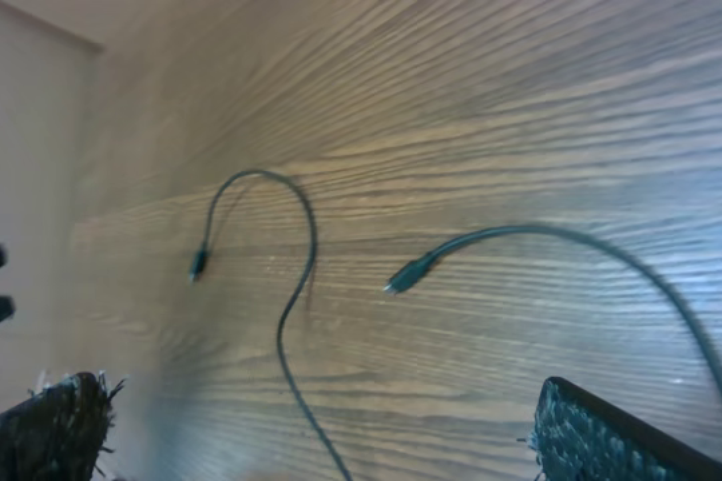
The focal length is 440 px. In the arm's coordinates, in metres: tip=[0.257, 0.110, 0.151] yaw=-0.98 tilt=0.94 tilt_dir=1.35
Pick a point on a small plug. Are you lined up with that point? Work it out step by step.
Small plug: pixel (404, 279)
Where the gripper would land if lowered vertically: (559, 358)
Error right in the image: about -0.085 m
Error up in the image: about 0.044 m
Image right, in the arm's axes = (cos(yaw), sin(yaw)) = (cos(-0.98), sin(-0.98)) = (0.557, -0.830)
Image up, in the arm's axes = (-sin(yaw), cos(yaw)) = (0.830, 0.557)
Move = error right * image right + error up * image up = -0.085 * (0.557, -0.830) + 0.044 * (0.830, 0.557) = (-0.011, 0.095) m
Goal = tip + move = (0.257, 0.110) + (-0.011, 0.095) = (0.246, 0.205) m
Length of the move = sqrt((-0.011)^2 + 0.095^2) = 0.096 m
Lined up (within 0.02 m)? 0.096 >= 0.02, so no
